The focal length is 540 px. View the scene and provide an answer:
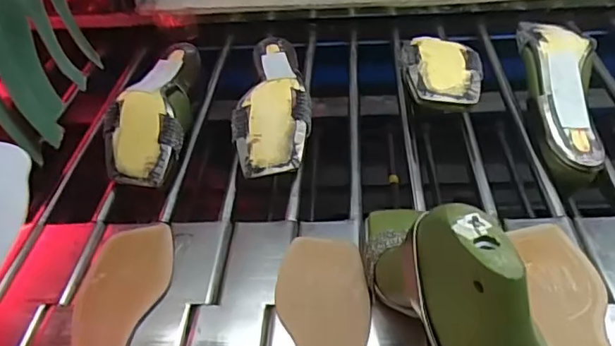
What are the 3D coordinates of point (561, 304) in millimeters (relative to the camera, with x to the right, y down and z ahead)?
(197, 102, 419)

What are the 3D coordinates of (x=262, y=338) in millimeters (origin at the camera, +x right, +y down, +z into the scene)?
(-35, 130, 426)

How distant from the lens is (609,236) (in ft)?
1.577

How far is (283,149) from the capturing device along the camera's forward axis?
0.564m

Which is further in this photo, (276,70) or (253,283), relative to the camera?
(276,70)

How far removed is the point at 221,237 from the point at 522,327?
12.22 inches

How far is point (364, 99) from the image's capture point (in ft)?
3.513

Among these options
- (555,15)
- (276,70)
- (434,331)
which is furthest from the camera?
(555,15)

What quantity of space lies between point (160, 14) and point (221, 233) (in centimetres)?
43.4

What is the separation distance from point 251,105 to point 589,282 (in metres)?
0.358

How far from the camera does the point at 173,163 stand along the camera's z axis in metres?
0.572

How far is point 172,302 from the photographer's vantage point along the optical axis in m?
0.453

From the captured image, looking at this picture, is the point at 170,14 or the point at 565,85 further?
the point at 170,14

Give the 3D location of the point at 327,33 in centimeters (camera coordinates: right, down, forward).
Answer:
(3.1, -21.2, 82.4)

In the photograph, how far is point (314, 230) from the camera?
1.685ft

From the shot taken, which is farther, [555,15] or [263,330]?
[555,15]

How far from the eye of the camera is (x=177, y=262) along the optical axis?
1.599 feet

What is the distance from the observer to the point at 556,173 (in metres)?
0.549

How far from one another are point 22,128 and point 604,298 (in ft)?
1.762

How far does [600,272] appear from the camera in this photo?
448mm

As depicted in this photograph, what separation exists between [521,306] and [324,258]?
233mm

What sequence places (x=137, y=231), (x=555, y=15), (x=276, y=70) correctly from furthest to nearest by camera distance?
1. (x=555, y=15)
2. (x=276, y=70)
3. (x=137, y=231)

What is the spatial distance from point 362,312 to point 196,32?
0.511m
